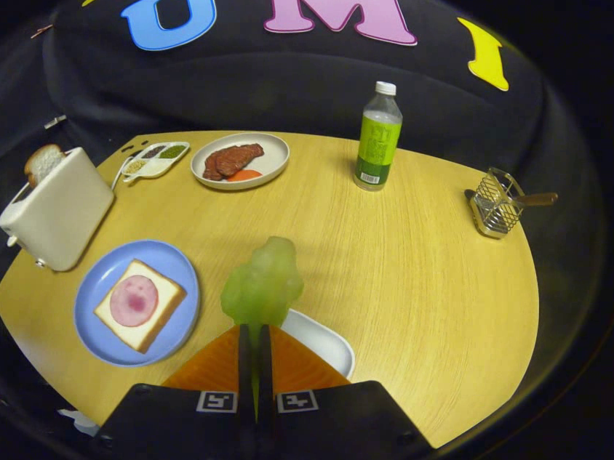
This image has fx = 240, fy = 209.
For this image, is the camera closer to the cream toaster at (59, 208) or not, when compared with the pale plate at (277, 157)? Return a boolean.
True
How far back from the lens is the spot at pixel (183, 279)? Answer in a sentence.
The camera depth at the spot at pixel (183, 279) is 272 millimetres.
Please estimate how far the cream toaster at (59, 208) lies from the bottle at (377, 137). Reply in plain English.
Straight-line distance, the cream toaster at (59, 208) to the bottle at (377, 137): 536 millimetres.
